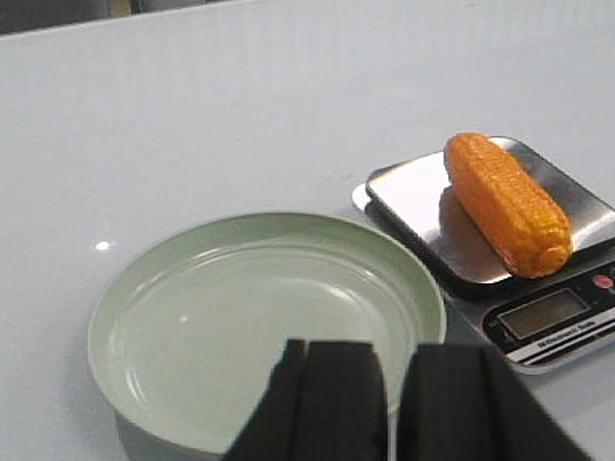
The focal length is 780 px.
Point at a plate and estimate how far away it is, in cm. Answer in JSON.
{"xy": [191, 327], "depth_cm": 46.2}
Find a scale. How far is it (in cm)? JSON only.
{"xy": [543, 322], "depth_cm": 45.6}
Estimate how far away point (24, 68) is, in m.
0.752
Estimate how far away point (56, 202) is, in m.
0.576
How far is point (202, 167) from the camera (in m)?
0.622
